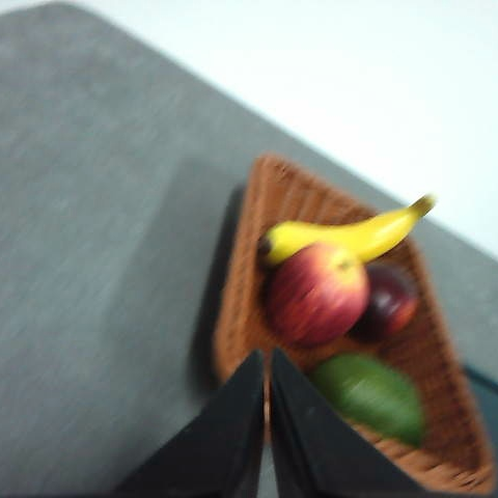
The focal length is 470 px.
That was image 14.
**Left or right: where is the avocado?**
Right

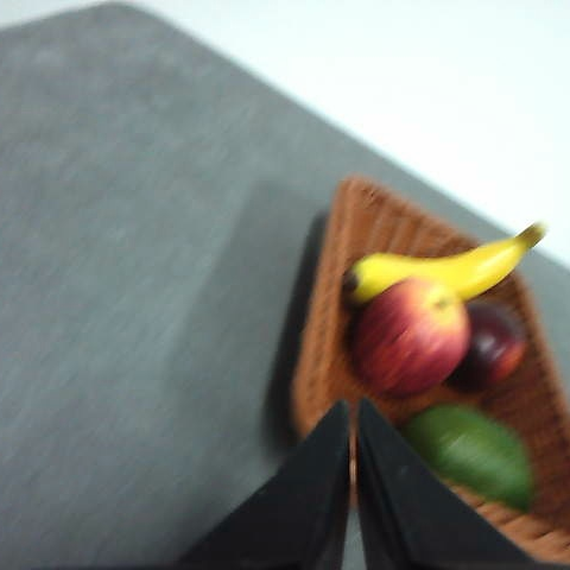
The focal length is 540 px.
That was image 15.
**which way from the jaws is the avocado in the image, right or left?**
Right

